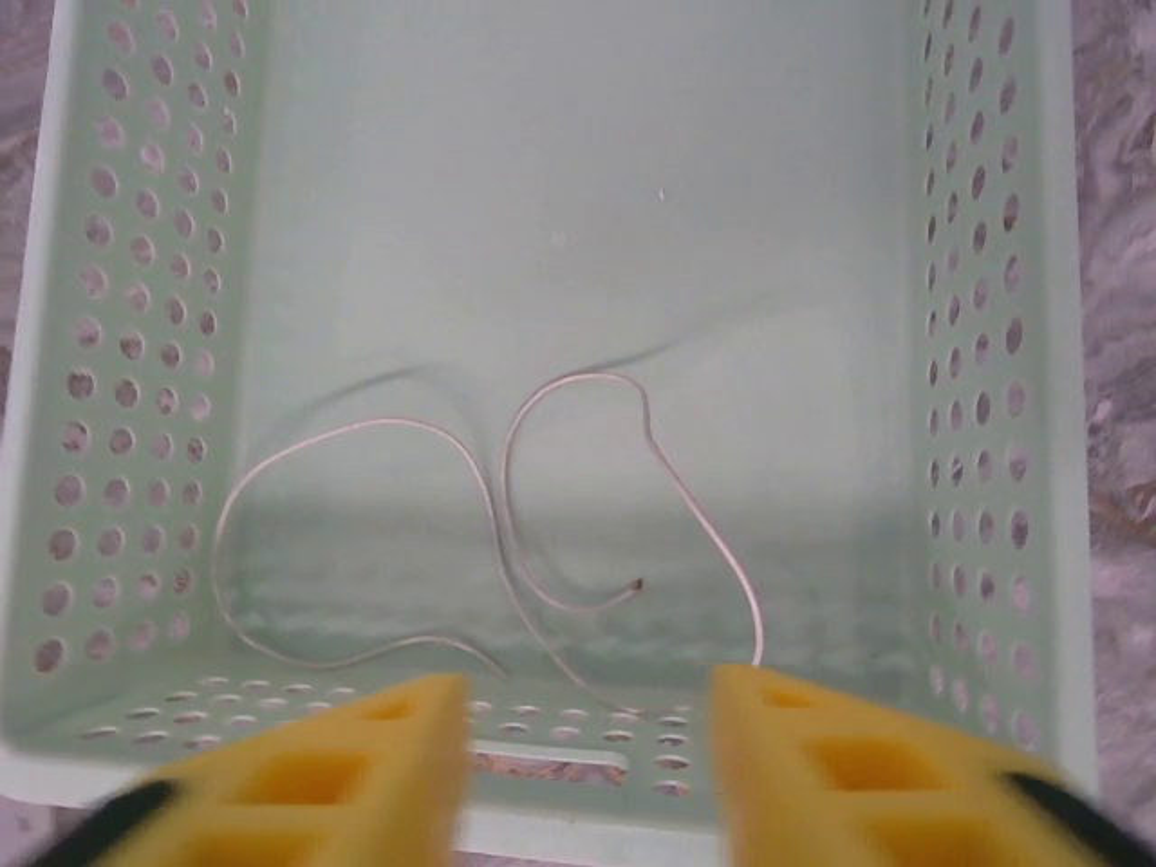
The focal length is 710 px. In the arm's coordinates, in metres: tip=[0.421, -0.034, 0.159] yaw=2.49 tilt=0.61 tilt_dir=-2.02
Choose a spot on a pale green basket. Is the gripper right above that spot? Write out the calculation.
Pale green basket: at (318, 215)
Where the gripper would land: (647, 605)
Offset right in the picture ≈ -0.116 m
Offset up in the picture ≈ 0.143 m
Picture right, in the arm's axes = (cos(yaw), sin(yaw)) = (cos(2.49), sin(2.49)) = (-0.795, 0.606)
Picture up, in the arm's axes = (-sin(yaw), cos(yaw)) = (-0.606, -0.795)
Move = offset right × picture right + offset up × picture up = -0.116 × (-0.795, 0.606) + 0.143 × (-0.606, -0.795) = (0.006, -0.184) m
Goal = tip + move = (0.421, -0.034) + (0.006, -0.184) = (0.427, -0.218) m
Distance to move = √(0.006² + (-0.184)²) = 0.184 m
Lined up (within 0.02 m)? 0.184 ≥ 0.02, so no
